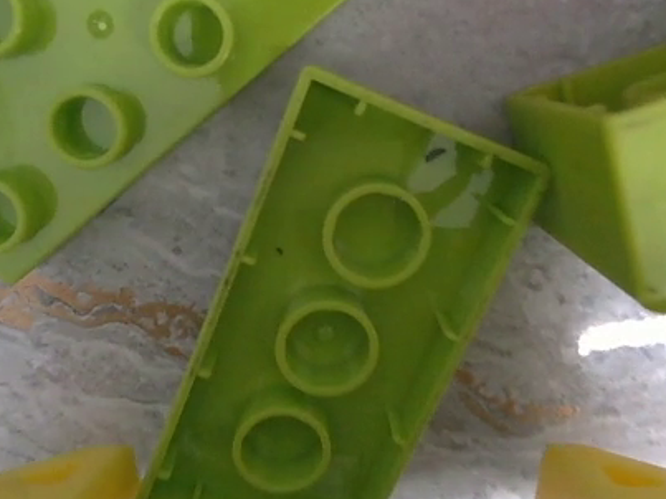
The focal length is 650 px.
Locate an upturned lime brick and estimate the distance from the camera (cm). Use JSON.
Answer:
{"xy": [337, 336], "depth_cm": 8.7}

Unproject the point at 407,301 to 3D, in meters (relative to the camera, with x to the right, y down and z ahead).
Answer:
(0.010, 0.007, 0.086)

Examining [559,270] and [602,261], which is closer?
[602,261]

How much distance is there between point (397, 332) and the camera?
8.7 centimetres

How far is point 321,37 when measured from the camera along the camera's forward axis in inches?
3.31

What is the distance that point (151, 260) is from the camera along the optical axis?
0.302 ft

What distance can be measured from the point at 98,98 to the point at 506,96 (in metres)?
0.05

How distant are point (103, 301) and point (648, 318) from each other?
0.08m

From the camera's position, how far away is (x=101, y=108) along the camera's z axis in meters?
0.08

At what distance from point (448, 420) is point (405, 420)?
0.64 inches

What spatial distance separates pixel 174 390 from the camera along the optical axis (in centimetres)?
9.8

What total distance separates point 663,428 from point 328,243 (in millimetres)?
65

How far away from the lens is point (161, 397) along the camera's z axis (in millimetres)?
98

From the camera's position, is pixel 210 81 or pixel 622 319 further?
pixel 622 319

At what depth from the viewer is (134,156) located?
0.256 ft

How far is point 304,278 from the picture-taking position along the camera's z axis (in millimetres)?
84

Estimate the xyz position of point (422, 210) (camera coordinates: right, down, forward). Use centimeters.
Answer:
(1.1, -0.5, 7.8)
